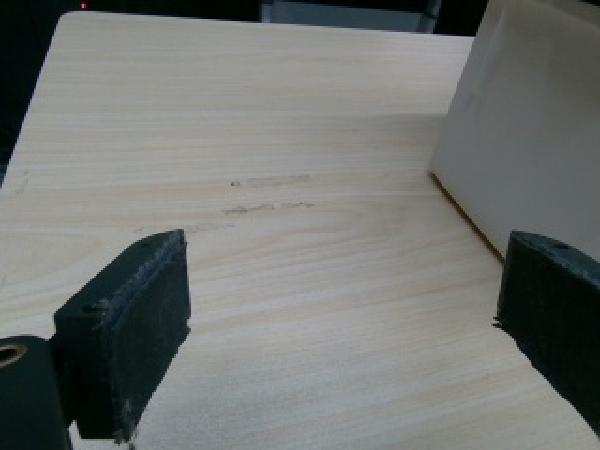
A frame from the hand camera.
Question: From where this photo was taken, how far away is the surface at (578, 379)?
Answer: 7.7 centimetres.

Question: In terms of distance from the camera, does the surface at (488, 389) exceed the surface at (428, 38)? True or false?
Answer: False.

Question: does the camera sit more than 47 centimetres from the surface at (471, 321)
True or false?
Answer: False.

Question: For this image, determine the depth of the surface at (207, 79).
Answer: 34.8 centimetres.

Question: Report the depth value at the surface at (179, 160).
Answer: 26.0 centimetres.

Question: please estimate depth for the surface at (297, 250)
Answer: 21.6 centimetres.

Question: how far the surface at (207, 79) from the surface at (578, 379)
Answer: 33.9 centimetres.

